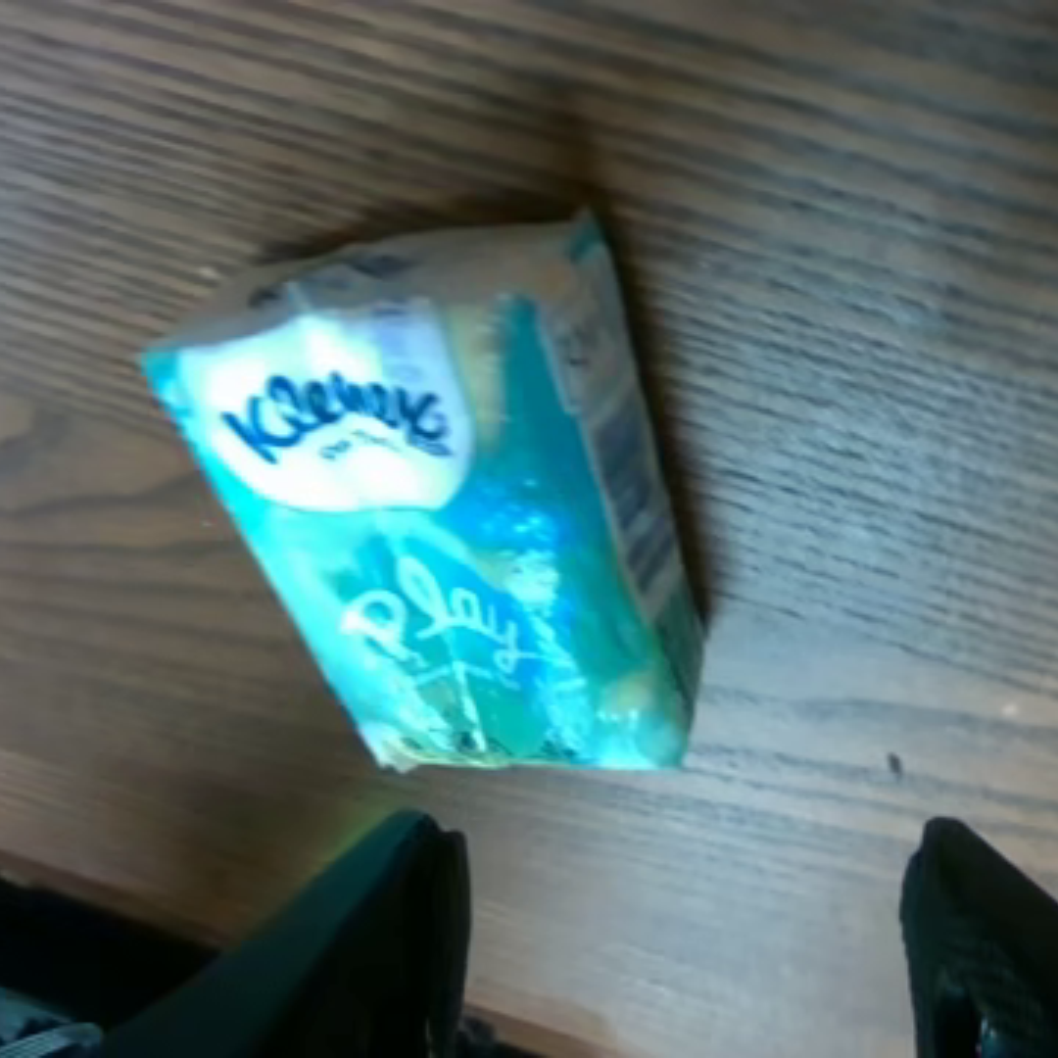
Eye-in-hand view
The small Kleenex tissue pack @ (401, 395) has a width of 0.05 meters.
